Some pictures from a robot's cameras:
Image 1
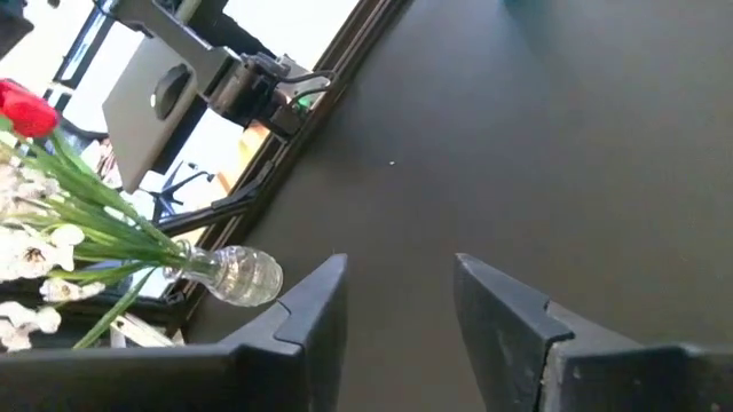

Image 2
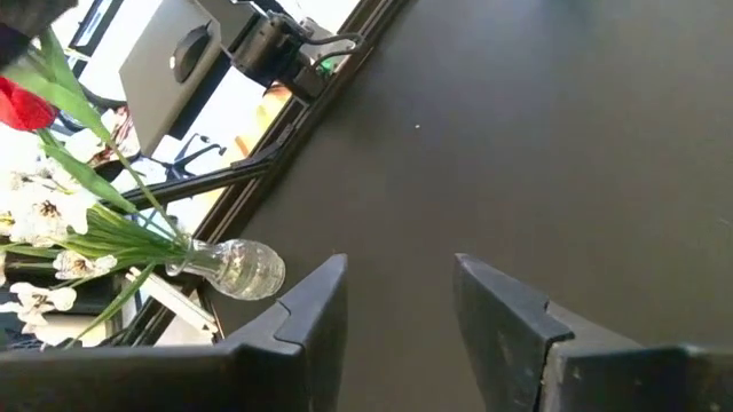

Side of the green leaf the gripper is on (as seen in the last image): right
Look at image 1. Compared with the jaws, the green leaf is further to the left in the image.
